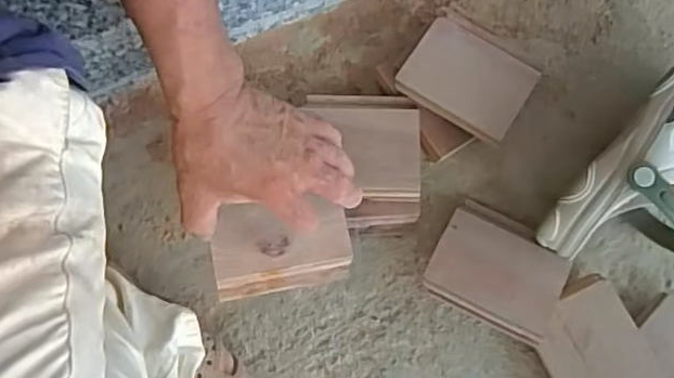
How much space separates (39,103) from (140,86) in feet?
1.020

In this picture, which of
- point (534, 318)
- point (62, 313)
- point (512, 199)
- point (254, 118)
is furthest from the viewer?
point (512, 199)

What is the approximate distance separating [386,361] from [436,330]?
0.052 m

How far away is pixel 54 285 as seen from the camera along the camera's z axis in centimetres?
30.1

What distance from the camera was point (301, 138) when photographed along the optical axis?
51.6 cm

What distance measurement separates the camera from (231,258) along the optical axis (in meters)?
0.541

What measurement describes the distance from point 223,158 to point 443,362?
0.266m

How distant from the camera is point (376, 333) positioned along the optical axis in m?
0.586

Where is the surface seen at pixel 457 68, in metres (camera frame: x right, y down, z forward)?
(0.116, -0.116, 0.620)

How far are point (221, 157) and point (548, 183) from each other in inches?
12.41

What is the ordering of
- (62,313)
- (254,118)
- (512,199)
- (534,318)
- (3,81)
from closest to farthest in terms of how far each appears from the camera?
1. (62,313)
2. (3,81)
3. (254,118)
4. (534,318)
5. (512,199)

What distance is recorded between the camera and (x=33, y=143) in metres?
0.359

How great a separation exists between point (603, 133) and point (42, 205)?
19.65 inches

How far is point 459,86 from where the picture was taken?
0.617 metres

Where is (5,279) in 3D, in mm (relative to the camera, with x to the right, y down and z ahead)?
(-135, 37, 277)

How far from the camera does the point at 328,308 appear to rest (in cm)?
59.3

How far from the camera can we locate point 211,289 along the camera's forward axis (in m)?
0.607

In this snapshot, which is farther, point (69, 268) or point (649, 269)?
point (649, 269)

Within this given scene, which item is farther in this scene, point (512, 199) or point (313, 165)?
point (512, 199)

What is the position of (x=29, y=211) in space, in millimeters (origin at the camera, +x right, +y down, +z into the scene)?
(-146, 11, 322)

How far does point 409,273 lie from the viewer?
0.600m

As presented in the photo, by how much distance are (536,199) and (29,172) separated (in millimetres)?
437
